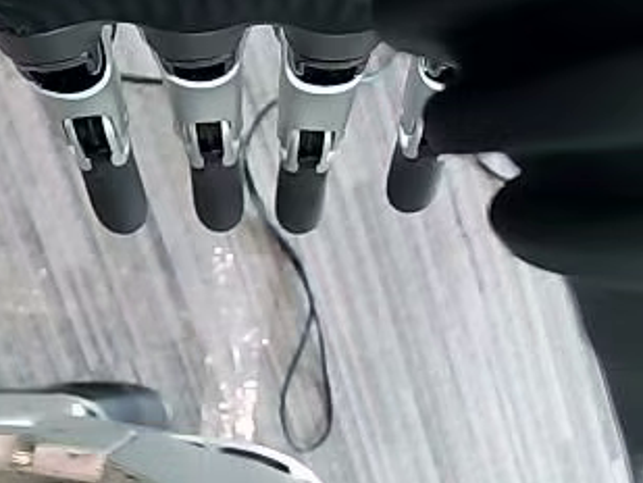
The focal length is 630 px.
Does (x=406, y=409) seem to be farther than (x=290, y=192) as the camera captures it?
Yes

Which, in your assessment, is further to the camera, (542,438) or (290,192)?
(542,438)

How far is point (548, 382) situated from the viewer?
706 mm

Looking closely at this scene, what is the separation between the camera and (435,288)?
68.4 cm

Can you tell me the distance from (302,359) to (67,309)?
0.239 m

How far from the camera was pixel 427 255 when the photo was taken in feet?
2.249

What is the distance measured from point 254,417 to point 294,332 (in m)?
0.097

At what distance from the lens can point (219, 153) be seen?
0.170m

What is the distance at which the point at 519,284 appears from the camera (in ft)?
2.321

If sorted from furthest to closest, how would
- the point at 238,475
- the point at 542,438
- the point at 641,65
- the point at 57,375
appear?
the point at 542,438 > the point at 57,375 > the point at 238,475 > the point at 641,65

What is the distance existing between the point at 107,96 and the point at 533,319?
645 mm

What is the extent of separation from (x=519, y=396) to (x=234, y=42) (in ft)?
2.105

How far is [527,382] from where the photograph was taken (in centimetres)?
70.0

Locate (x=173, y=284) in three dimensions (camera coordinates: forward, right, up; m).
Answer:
(0.615, -0.147, -0.042)

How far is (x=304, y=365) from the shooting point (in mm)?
642

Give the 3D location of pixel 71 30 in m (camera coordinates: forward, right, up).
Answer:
(0.105, -0.040, 0.034)

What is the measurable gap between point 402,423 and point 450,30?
2.091ft

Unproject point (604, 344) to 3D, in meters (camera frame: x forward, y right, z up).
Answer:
(0.077, 0.033, -0.013)

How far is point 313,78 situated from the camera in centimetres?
14.5

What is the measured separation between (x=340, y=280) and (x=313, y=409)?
0.451 ft

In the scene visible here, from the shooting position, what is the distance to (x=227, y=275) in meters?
0.630

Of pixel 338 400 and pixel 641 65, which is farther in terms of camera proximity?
pixel 338 400

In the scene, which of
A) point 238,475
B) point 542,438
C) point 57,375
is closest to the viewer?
point 238,475
